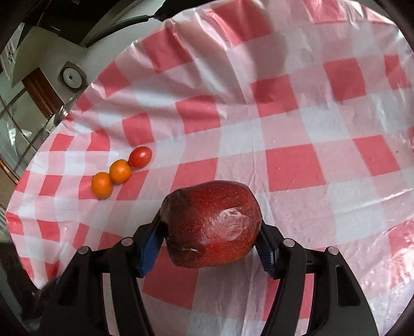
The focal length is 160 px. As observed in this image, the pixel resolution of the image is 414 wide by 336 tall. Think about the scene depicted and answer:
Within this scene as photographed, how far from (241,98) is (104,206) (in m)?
0.278

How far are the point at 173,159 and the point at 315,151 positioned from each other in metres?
0.183

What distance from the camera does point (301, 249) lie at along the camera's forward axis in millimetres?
63

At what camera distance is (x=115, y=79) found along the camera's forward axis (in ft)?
0.610

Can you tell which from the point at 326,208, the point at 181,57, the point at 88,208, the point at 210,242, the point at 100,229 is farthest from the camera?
the point at 88,208

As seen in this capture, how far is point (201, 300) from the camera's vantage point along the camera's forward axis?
3.77 inches

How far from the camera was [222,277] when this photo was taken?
0.104 m

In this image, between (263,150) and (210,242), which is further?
(263,150)

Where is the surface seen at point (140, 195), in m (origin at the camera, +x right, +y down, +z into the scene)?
(-0.095, 0.034, 0.206)

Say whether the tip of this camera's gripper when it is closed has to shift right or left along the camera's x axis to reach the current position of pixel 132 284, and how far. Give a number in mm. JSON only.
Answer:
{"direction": "left", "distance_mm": 30}

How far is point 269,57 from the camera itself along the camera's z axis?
0.142 m

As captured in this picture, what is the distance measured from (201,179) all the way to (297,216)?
11.0 centimetres

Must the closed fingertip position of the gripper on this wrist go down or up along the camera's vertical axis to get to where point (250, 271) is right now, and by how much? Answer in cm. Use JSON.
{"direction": "down", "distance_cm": 3.9}

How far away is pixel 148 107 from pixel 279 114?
0.628ft

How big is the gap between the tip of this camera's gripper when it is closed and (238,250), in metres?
0.054

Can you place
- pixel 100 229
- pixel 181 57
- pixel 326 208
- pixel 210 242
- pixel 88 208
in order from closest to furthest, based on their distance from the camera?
pixel 210 242 → pixel 326 208 → pixel 181 57 → pixel 100 229 → pixel 88 208

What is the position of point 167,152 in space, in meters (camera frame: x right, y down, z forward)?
(-0.063, -0.029, 0.242)

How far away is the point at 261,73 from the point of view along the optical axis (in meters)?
0.164

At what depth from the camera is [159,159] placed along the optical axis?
0.788 feet

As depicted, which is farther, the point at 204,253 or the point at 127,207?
the point at 127,207

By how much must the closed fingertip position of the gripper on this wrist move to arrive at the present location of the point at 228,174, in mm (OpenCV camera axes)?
(20, -32, 39)

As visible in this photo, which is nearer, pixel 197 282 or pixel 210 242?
pixel 210 242

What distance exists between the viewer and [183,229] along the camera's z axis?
0.249 feet

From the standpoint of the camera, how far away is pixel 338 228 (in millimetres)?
87

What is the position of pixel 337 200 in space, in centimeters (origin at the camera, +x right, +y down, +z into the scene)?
(11.0, 2.5, 10.1)

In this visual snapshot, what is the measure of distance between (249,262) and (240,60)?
0.206 metres
